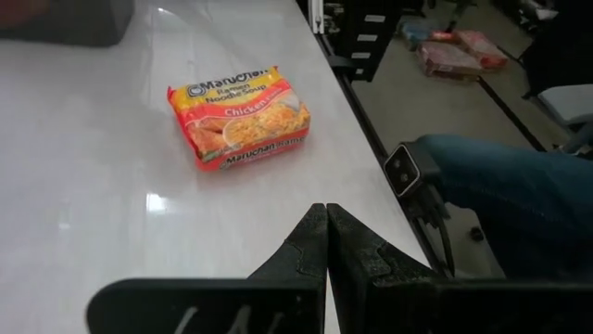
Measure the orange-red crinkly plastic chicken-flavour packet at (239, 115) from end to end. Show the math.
Actual size ≈ 12.2 cm
Endpoints: (183, 132), (297, 99)
Apparent size = sqrt((297 - 183)^2 + (132 - 99)^2) = 119 px
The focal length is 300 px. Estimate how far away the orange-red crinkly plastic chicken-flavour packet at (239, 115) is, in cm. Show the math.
Depth = focal length * actual size / apparent size = 300 * 12.2 / 119 = 30.8 cm
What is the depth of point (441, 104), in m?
1.868
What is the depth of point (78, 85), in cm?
33.9
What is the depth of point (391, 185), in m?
0.324
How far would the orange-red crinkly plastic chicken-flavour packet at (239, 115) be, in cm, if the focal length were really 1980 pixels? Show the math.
Depth = focal length * actual size / apparent size = 1980 * 12.2 / 119 = 203.0 cm
